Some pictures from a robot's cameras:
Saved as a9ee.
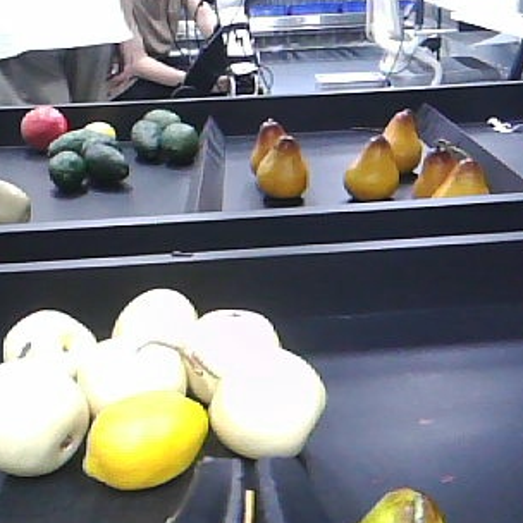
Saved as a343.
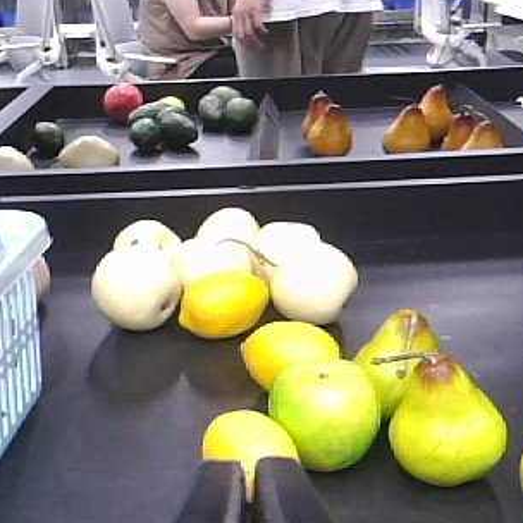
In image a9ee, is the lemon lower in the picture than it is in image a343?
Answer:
yes
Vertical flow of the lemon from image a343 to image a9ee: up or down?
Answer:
down
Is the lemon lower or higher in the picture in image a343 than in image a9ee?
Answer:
higher
